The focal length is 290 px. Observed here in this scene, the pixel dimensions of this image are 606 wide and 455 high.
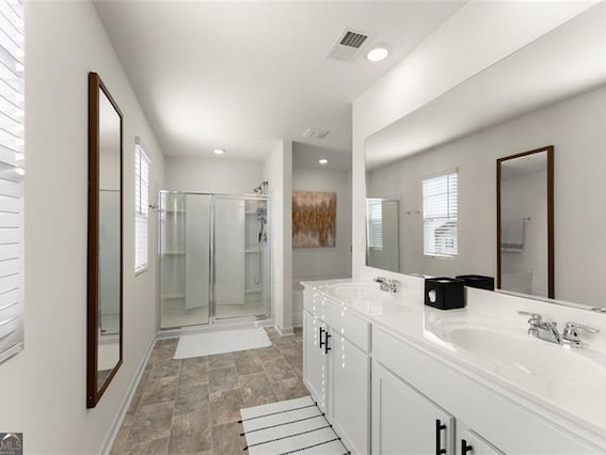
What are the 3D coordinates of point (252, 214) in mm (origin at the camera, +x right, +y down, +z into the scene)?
(-784, -205, 4383)

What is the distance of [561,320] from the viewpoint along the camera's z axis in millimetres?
1186

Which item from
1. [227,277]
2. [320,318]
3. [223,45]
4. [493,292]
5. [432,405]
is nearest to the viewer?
[432,405]

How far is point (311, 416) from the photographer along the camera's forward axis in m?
2.12

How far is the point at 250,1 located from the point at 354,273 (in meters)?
2.14

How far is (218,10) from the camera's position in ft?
5.02

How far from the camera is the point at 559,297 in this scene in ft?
3.96

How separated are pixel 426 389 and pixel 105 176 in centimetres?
194

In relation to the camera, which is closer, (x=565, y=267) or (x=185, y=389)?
(x=565, y=267)

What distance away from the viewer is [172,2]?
1.48 m

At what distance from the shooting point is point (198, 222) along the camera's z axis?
4.13 meters

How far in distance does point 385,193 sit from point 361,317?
41.6 inches

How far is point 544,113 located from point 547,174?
259 mm

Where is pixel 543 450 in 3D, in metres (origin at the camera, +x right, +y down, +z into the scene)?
(0.63, 0.58, 0.76)

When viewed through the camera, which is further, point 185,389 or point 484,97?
point 185,389

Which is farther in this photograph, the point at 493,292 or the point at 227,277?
the point at 227,277

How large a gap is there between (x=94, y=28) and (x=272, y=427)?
2657 mm

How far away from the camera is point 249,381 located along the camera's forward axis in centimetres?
260

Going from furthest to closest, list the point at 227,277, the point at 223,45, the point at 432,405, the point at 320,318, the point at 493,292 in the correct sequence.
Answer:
the point at 227,277, the point at 320,318, the point at 223,45, the point at 493,292, the point at 432,405

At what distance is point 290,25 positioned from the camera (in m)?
1.65

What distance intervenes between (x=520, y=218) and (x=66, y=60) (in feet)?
7.13

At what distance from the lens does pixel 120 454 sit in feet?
5.62

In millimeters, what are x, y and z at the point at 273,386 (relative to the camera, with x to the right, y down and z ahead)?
(-263, 1401, 2531)
